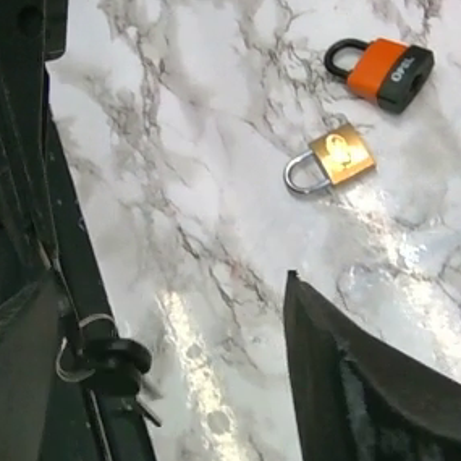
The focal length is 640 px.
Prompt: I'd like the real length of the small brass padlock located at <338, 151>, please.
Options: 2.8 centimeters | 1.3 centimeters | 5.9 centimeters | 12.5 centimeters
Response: 5.9 centimeters

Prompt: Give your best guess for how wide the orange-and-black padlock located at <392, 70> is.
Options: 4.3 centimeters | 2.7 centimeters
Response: 4.3 centimeters

